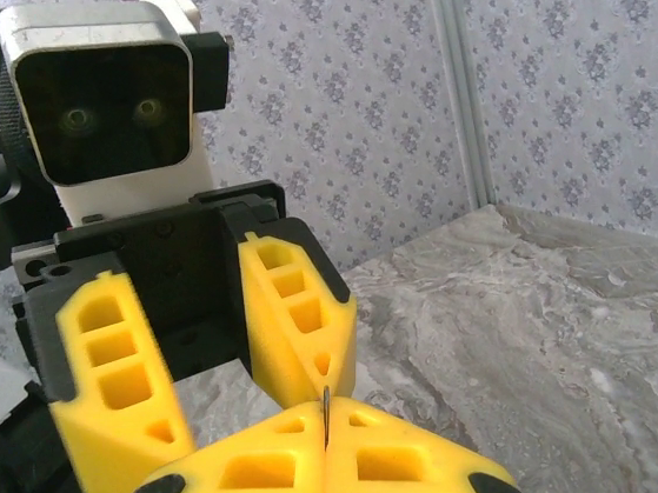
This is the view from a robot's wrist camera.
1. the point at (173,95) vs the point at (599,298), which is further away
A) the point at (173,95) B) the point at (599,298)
B) the point at (599,298)
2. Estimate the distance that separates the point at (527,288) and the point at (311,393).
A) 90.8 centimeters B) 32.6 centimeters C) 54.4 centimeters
C) 54.4 centimeters
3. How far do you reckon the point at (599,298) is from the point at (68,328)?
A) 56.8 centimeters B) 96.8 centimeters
A) 56.8 centimeters
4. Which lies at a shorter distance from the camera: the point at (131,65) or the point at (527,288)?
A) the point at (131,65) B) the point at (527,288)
A) the point at (131,65)
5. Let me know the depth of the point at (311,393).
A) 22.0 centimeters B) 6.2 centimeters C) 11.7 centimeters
C) 11.7 centimeters
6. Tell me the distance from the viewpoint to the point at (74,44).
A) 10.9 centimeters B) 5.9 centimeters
A) 10.9 centimeters
